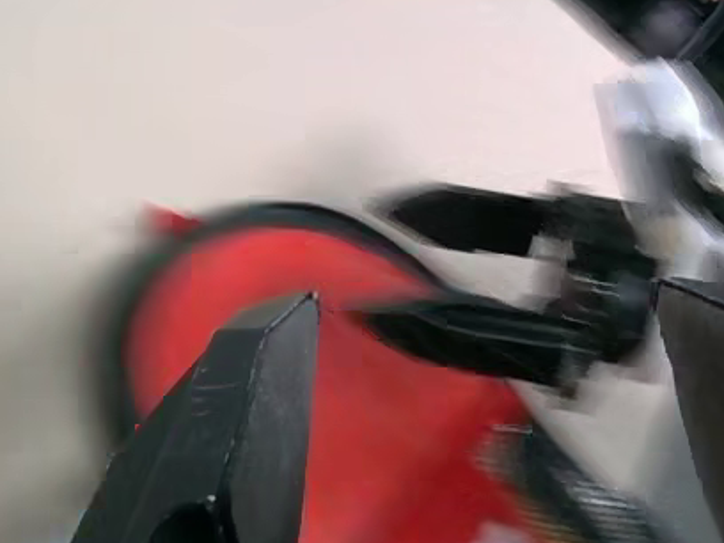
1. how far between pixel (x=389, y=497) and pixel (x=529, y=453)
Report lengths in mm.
About 75 mm apart.
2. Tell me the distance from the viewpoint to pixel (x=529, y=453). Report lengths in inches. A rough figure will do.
Maybe 12 in.
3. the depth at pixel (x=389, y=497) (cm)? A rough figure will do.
I'd estimate 27 cm.
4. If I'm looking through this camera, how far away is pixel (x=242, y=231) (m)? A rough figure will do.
It's about 0.31 m away.
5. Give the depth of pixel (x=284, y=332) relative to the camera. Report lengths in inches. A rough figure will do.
I'd estimate 4 in.
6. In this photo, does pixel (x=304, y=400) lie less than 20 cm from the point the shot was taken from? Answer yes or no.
yes
